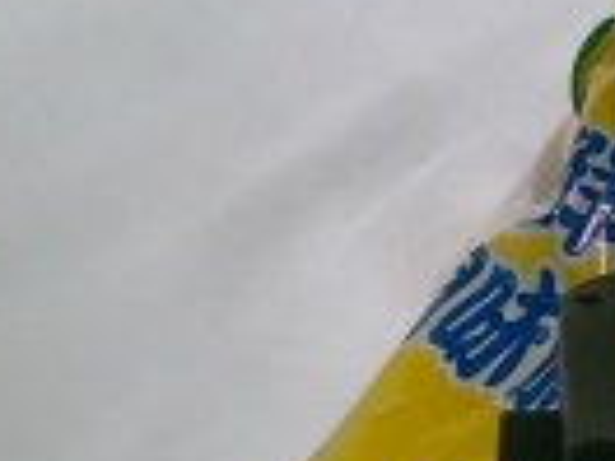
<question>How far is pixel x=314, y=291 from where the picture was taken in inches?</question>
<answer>12 in.</answer>
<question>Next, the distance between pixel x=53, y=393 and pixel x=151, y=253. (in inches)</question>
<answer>2 in.</answer>
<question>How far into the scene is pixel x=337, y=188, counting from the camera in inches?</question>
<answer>13 in.</answer>
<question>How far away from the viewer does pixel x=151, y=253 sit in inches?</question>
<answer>12 in.</answer>
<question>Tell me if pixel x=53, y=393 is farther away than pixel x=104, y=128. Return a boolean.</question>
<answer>False</answer>
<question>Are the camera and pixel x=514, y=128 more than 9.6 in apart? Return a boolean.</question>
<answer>True</answer>
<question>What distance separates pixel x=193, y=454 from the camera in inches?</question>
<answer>11 in.</answer>
